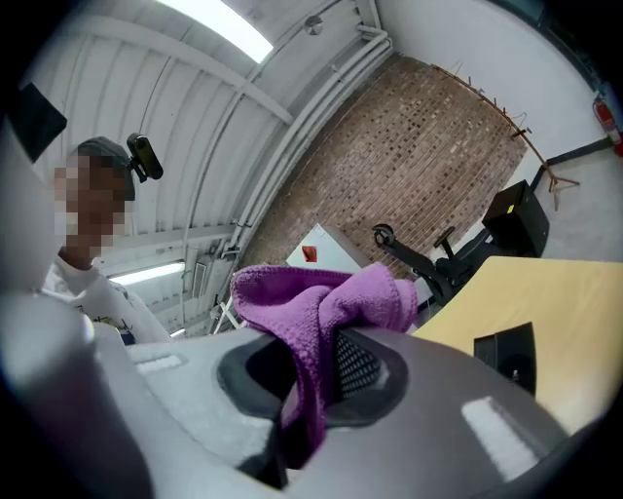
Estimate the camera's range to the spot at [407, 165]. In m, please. 1.31 m
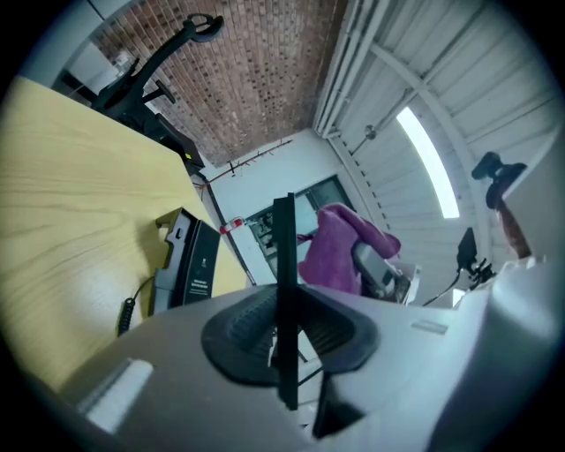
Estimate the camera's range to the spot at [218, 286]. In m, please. 0.33 m
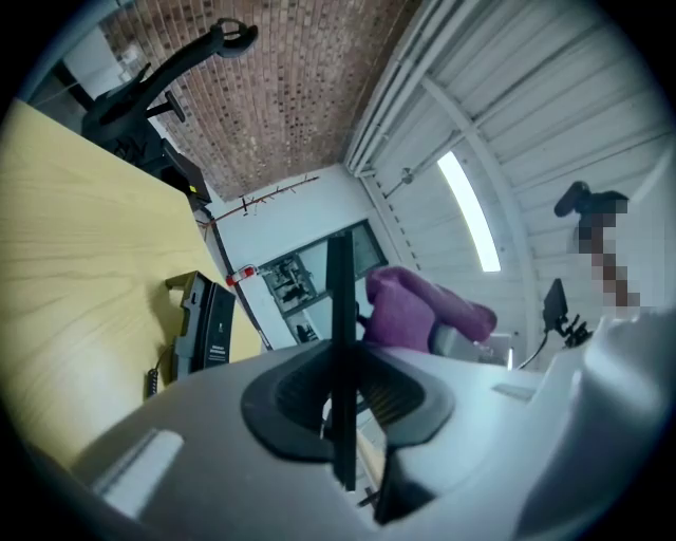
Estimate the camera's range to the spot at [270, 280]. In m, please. 2.50 m
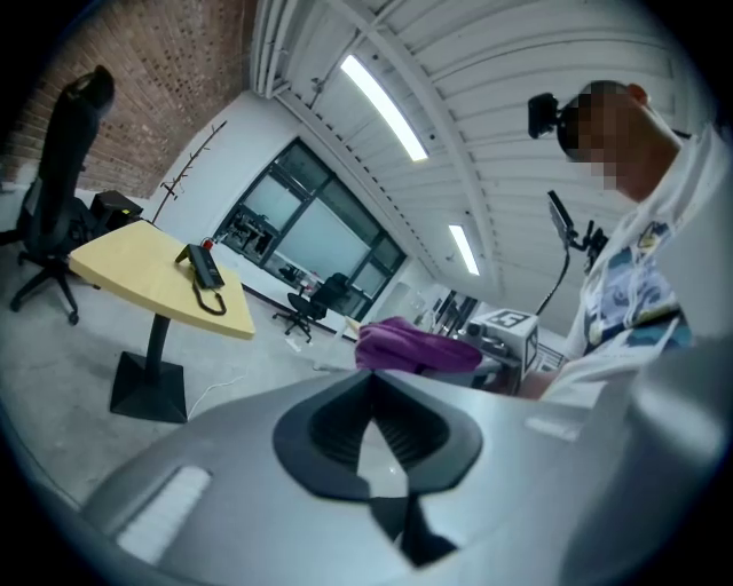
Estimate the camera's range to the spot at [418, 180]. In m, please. 2.16 m
